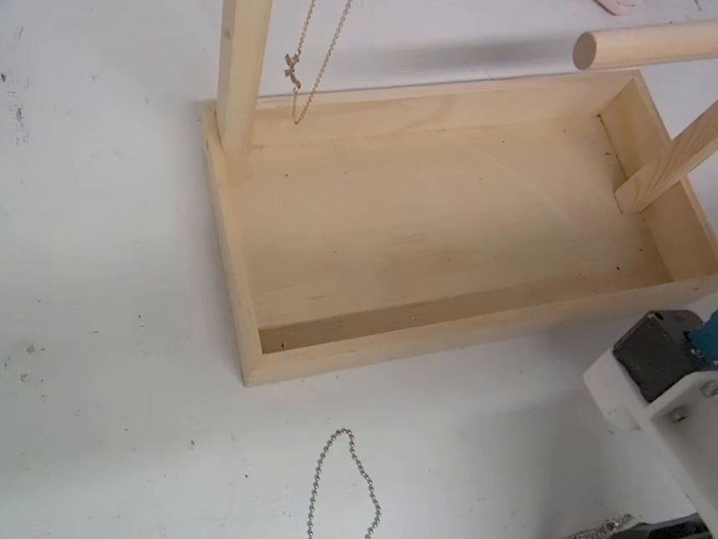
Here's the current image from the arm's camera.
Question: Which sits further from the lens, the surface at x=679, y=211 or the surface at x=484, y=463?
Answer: surface at x=679, y=211

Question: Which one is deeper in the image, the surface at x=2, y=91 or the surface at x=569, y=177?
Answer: surface at x=569, y=177

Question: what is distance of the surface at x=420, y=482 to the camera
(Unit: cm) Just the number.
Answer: 30.8

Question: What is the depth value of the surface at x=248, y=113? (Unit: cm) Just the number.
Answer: 29.1

